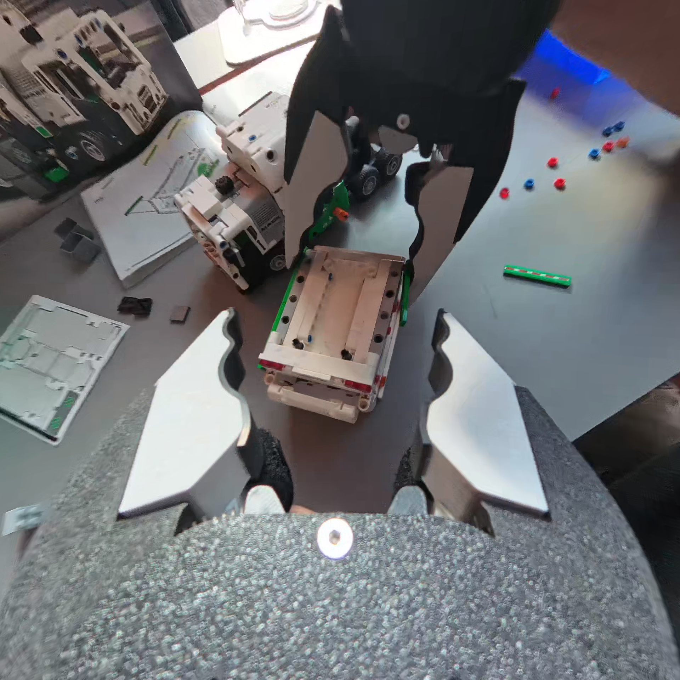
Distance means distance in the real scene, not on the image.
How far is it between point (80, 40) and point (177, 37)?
1072mm

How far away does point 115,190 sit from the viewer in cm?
35.2

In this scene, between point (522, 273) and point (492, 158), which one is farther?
point (522, 273)

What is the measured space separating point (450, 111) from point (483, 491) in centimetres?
15.1

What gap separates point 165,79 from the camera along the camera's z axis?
0.343 meters

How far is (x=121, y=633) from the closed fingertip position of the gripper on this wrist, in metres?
0.129

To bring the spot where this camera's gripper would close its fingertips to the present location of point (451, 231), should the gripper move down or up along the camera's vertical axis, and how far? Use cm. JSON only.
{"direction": "up", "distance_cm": 4.9}

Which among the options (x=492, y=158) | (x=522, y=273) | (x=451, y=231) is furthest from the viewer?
(x=522, y=273)

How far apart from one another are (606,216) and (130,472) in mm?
350

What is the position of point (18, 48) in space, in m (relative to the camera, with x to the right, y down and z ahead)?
(-0.304, -0.275, 0.269)

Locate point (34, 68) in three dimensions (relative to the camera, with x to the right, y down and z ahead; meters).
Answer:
(-0.302, -0.268, 0.282)

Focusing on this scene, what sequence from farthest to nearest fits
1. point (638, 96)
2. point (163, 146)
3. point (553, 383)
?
1. point (163, 146)
2. point (638, 96)
3. point (553, 383)

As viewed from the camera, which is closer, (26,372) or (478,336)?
(478,336)

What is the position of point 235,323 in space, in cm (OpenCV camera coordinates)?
(-4.5, -0.7, 12.4)

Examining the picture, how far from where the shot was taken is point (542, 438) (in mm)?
72

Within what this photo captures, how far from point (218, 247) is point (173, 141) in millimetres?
255

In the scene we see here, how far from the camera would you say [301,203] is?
0.563ft

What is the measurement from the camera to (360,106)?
0.132 meters

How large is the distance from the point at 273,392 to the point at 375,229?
186mm

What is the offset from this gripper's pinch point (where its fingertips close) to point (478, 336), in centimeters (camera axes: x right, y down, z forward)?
(10.9, 1.1, 7.2)

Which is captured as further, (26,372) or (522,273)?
(26,372)

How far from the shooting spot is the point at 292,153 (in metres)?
0.153

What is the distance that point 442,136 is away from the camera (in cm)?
13.4

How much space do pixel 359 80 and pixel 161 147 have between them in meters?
0.352

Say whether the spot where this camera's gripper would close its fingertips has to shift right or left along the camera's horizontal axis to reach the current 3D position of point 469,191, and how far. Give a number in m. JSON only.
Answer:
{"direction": "right", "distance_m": 0.068}

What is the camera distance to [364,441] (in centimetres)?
21.1

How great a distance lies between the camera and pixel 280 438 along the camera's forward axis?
0.728 feet
